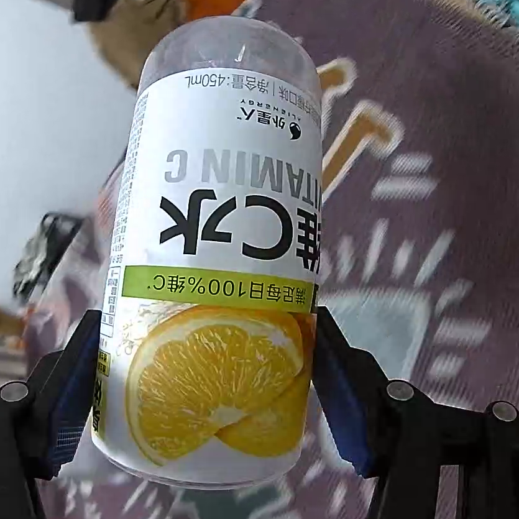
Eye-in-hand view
Operator: Can the hand, opened 7 cm, get around the white orange-printed plastic cup @ column 215, row 263?
Robot: yes
